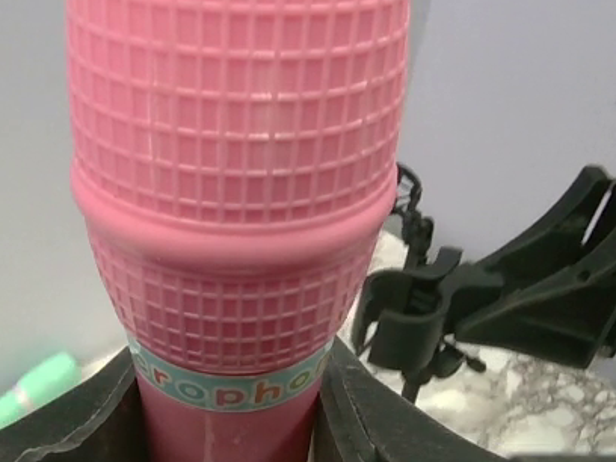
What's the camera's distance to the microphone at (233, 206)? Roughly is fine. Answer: about 7 cm
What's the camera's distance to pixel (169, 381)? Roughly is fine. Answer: about 9 cm
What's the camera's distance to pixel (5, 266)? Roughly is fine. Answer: about 53 cm
